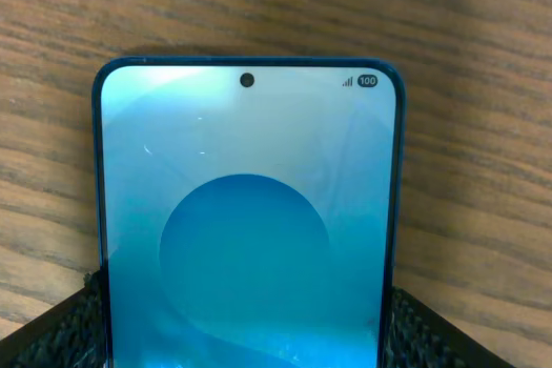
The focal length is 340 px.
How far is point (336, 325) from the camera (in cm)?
8.8
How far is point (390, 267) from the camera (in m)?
0.087
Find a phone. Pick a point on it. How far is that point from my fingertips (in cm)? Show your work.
Where the fingertips would meet: at (244, 307), depth ~ 9.5 cm
Phone: at (248, 143), depth ~ 8.2 cm
Forward = object depth - fingertip depth = 8.2 - 9.5 = -1.3 cm
Right of the fingertips ~ 0.1 cm
Down from the fingertips ~ -4.4 cm
Total distance = sqrt(forward**2 + right**2 + down**2) = sqrt((-1.3)**2 + 0.1**2 + (-4.4)**2) = 4.6 cm
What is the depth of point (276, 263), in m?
0.086
